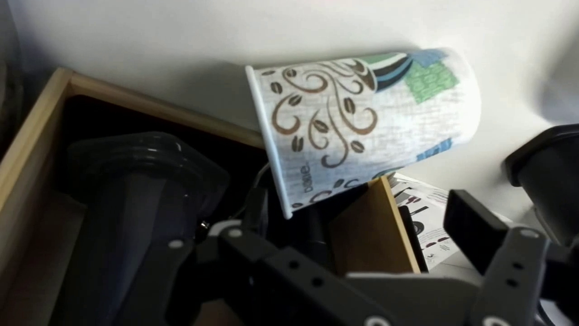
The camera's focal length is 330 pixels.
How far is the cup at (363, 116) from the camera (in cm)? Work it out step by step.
Physical span ~ 11.5 cm
Endpoints: (264, 142), (478, 86)
Apparent span = sqrt((478 - 264)**2 + (142 - 86)**2) = 221 px
Distance from the camera = focal length * physical span / apparent span = 330 * 11.5 / 221 = 17.2 cm
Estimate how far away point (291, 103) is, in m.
0.158
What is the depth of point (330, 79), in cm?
16.6
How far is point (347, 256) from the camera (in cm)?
30.4
